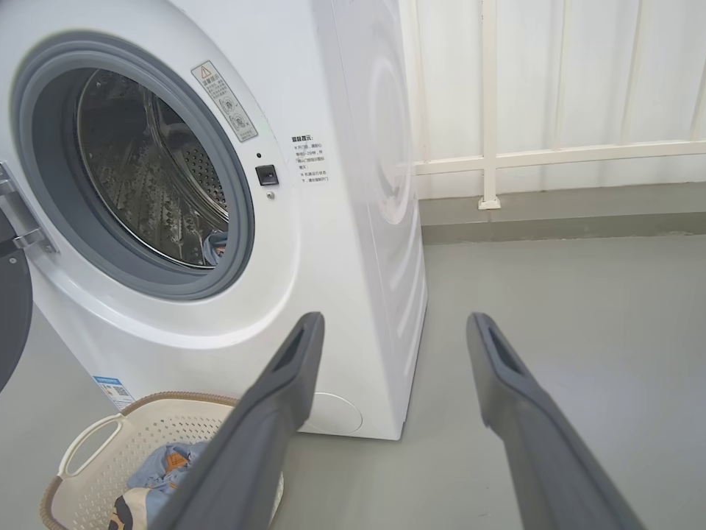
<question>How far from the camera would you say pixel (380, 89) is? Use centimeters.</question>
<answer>roughly 45.5 cm</answer>
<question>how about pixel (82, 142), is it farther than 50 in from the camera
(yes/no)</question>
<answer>no</answer>
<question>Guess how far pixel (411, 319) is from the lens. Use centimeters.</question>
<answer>roughly 65.9 cm</answer>
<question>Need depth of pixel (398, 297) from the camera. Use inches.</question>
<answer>roughly 21.6 in</answer>
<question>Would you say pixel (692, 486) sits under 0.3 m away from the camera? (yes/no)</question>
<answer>no</answer>
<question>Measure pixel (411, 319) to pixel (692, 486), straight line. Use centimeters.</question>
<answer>roughly 45.0 cm</answer>
